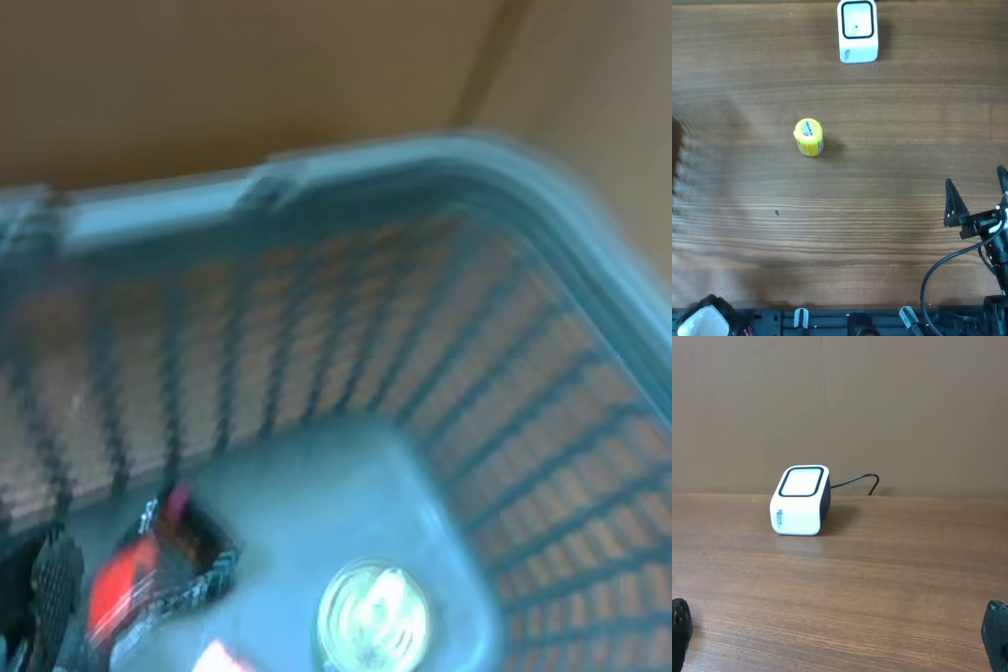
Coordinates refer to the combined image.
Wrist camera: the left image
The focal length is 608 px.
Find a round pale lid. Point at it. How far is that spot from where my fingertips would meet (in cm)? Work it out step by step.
Where the fingertips would meet: at (375, 551), depth ≈ 9.5 cm
Round pale lid: at (376, 607), depth ≈ 43.1 cm
Forward = object depth - fingertip depth = 43.1 - 9.5 = 33.6 cm
Right of the fingertips ≈ -0.3 cm
Down from the fingertips ≈ 15.9 cm
Distance = √(forward² + right² + down²) = √(33.6² + (-0.3)² + 15.9²) = 37.2 cm
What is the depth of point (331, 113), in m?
0.511
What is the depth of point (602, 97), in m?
0.589
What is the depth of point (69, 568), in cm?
9.4
